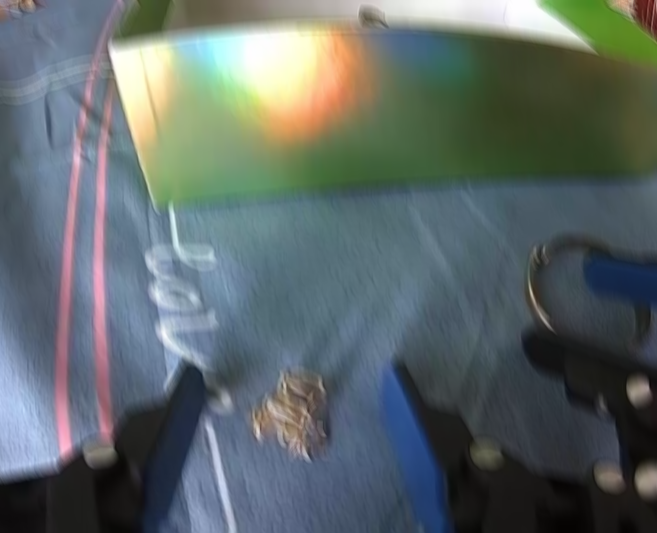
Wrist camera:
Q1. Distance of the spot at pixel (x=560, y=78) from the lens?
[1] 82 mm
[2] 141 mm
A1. [2]

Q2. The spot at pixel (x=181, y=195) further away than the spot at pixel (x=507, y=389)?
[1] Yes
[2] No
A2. [1]

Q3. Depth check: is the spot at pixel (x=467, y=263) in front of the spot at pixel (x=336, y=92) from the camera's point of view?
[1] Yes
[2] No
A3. [2]

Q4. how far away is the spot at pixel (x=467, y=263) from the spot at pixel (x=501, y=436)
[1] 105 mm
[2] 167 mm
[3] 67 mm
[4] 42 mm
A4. [3]

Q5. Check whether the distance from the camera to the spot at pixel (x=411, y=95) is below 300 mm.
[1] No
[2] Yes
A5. [2]

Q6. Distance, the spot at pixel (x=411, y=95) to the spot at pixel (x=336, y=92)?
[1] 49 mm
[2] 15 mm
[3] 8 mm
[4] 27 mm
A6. [4]

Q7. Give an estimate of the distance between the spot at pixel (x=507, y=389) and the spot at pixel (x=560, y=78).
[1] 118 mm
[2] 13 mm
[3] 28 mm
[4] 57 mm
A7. [1]

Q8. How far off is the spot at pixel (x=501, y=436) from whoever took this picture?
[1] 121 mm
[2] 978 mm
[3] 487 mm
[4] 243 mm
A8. [1]

